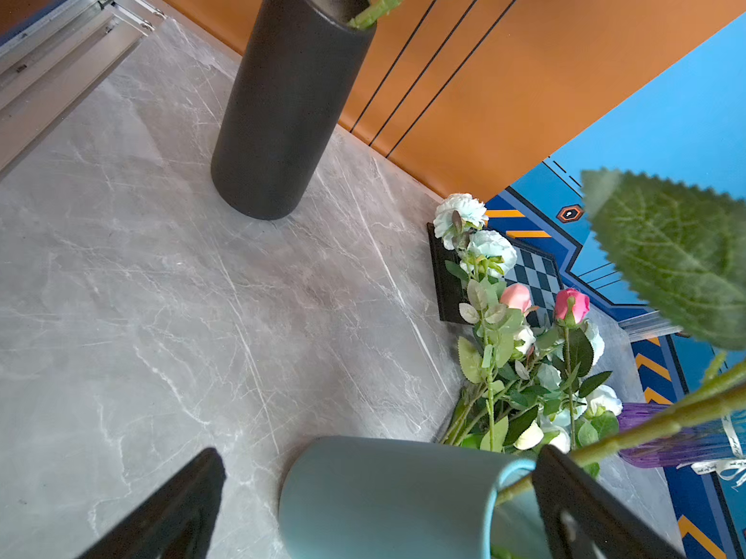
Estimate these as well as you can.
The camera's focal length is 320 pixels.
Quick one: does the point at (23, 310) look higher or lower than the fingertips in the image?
In the image, the point at (23, 310) appears higher than the fingertips.
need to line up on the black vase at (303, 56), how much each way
Go 0.054 m to the left and 0.118 m up.
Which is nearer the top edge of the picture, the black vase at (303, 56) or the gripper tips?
The black vase at (303, 56) is closer to the top edge than the gripper tips.
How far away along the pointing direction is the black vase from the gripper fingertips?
The black vase is 0.202 m ahead.
